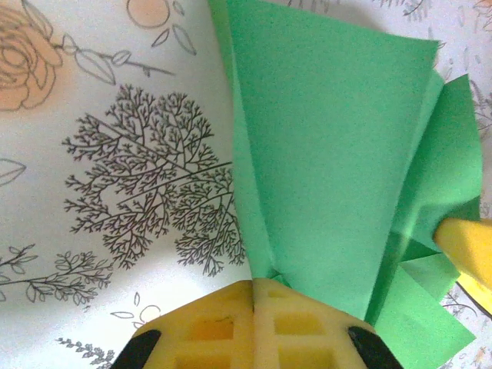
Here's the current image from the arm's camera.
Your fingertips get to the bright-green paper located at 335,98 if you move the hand 3.5 cm right, 4.9 cm up and 6.3 cm forward.
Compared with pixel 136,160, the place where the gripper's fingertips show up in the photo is lower.
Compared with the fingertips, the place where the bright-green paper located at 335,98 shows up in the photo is higher.
